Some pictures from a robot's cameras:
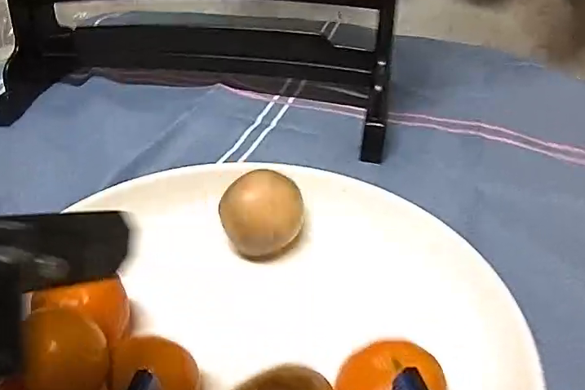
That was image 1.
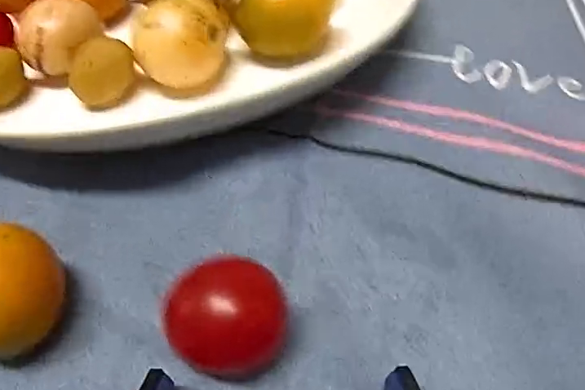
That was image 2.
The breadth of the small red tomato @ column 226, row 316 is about 3.2 centimeters.
